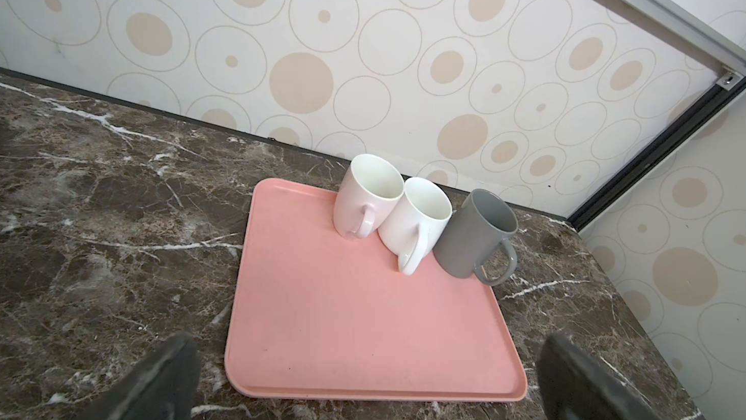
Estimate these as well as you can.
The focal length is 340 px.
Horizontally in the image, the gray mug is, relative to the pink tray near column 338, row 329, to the right.
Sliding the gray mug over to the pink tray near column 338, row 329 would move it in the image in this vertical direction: down.
